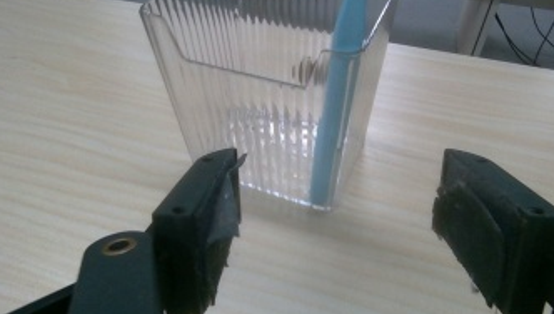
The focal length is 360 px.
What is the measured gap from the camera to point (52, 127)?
0.281 metres

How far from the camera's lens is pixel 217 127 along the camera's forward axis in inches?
7.86

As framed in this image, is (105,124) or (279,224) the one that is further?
(105,124)

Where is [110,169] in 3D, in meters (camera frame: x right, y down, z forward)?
(-0.108, 0.008, 0.248)

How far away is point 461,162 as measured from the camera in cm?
8.7

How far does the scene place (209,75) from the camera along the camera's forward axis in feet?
0.580

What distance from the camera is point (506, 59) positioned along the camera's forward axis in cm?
152.8

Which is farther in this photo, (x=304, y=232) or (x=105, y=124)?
(x=105, y=124)

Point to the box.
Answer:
(262,74)

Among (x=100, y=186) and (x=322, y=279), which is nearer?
(x=322, y=279)

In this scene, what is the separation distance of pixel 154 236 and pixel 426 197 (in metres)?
0.189

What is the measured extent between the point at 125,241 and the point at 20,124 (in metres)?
0.272

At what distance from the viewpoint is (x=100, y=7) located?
1.445 feet

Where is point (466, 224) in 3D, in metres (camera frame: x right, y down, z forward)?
(0.045, 0.016, 0.083)

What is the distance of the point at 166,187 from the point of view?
0.234m

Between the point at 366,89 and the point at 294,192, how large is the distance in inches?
2.82

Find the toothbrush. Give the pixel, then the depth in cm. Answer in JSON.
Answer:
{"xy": [341, 74], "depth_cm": 14.4}

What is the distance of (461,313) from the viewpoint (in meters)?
0.170

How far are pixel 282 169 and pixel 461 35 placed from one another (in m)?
1.692
